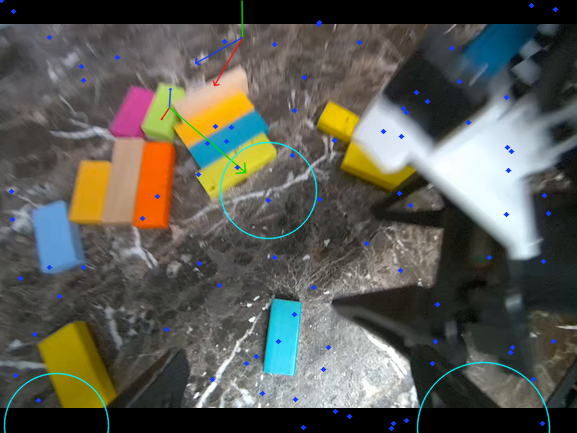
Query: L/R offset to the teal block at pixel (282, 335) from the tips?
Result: Left: 0.013 m
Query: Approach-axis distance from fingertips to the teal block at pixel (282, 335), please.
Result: About 0.093 m
